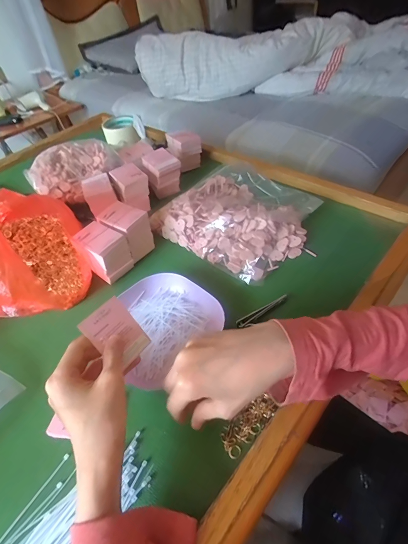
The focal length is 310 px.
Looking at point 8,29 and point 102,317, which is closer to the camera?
point 102,317

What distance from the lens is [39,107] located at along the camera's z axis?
59.11 inches

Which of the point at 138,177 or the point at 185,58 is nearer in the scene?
the point at 138,177

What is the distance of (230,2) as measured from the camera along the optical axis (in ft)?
6.733

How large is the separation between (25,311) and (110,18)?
72.50 inches

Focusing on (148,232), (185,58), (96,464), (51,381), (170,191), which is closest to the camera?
(96,464)

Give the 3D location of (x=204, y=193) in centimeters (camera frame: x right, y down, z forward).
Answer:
(0.2, -13.6, 53.3)

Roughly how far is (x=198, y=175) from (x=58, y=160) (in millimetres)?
339

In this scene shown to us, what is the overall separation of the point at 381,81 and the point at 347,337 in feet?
4.206

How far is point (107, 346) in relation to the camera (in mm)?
291

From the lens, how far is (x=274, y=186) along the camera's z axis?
0.535 metres

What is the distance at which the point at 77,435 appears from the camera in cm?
23.3

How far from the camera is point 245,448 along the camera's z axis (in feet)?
0.966

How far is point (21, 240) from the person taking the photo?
0.515 metres

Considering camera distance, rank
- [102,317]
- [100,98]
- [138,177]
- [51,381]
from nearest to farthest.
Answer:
[51,381]
[102,317]
[138,177]
[100,98]

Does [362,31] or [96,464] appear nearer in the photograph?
[96,464]

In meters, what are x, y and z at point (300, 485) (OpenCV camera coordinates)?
(0.127, 0.281, 0.396)

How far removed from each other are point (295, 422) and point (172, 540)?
0.139 metres

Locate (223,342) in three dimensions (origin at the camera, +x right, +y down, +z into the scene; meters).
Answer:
(0.017, 0.060, 0.260)

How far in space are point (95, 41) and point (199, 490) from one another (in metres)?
2.013

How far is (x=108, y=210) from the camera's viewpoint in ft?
1.549

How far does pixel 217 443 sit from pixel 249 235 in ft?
0.905

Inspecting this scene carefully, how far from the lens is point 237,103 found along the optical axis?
122.8 centimetres
